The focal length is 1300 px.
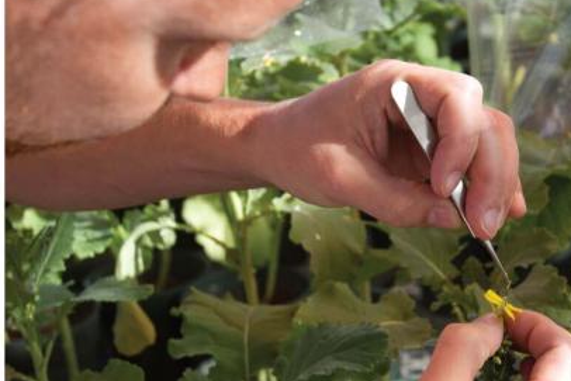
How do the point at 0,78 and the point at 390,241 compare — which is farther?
the point at 390,241

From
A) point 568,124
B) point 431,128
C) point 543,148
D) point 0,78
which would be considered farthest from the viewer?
point 568,124

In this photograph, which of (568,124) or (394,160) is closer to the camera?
(394,160)

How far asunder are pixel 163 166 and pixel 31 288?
356 mm

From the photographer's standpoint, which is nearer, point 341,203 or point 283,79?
point 341,203

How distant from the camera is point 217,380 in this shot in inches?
47.1

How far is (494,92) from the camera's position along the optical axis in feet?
4.04

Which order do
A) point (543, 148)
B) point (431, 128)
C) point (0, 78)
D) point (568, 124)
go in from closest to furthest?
1. point (0, 78)
2. point (431, 128)
3. point (543, 148)
4. point (568, 124)

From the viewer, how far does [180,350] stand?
1.18 meters

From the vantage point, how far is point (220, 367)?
119cm

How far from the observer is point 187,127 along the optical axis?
990mm

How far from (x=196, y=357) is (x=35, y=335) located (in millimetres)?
436

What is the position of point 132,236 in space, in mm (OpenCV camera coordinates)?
(-190, 58, 1628)

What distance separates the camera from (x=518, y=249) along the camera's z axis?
1024 mm

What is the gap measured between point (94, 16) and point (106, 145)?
278 millimetres

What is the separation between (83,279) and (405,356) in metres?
0.85

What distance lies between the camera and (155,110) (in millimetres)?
786

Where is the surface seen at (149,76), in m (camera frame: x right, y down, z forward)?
(-0.08, -0.07, 0.75)

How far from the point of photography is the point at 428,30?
1.65 metres

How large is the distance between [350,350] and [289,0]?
0.35m

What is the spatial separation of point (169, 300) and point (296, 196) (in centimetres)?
84

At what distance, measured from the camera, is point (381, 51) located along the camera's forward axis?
62.3 inches

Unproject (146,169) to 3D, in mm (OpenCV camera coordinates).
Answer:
(-109, -17, 1032)
